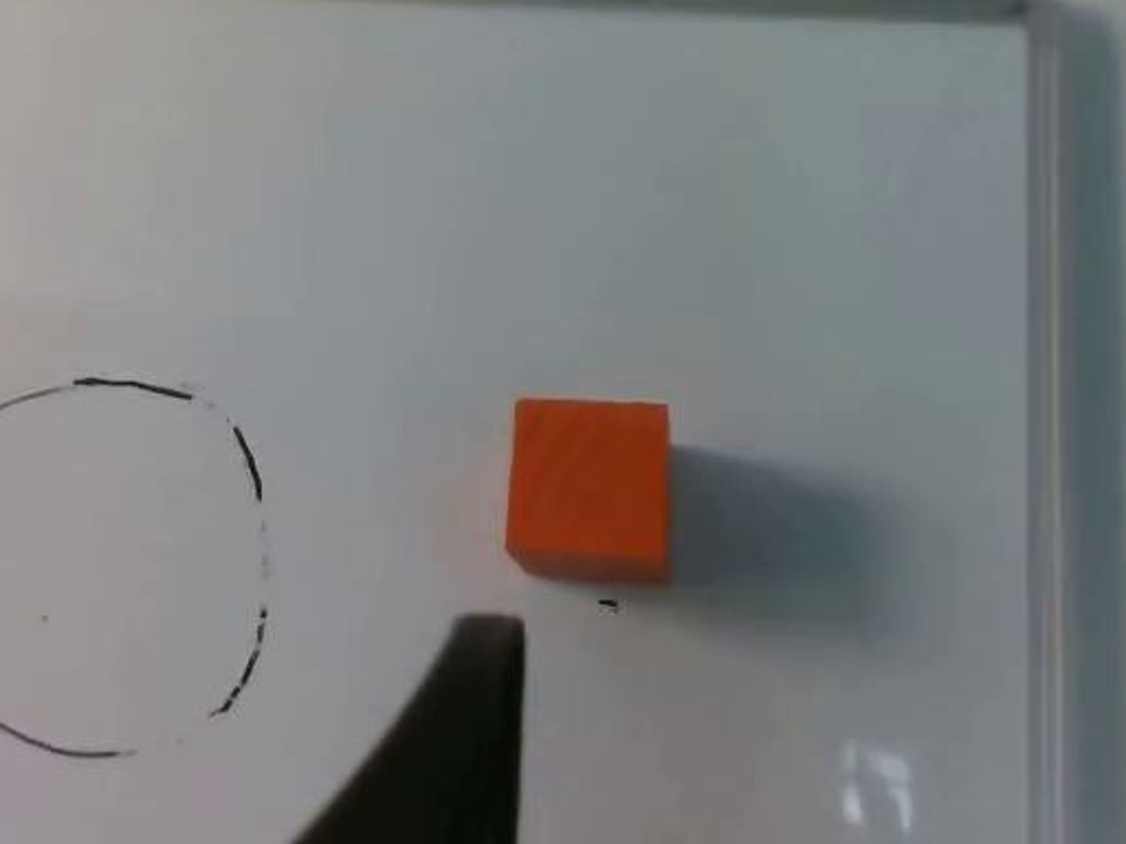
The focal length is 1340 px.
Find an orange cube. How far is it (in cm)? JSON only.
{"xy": [590, 502], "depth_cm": 40.2}
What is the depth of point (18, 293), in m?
0.52
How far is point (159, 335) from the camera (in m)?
0.50
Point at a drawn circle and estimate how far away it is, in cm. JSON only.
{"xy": [91, 508], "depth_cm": 48.0}
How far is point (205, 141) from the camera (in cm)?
53.3
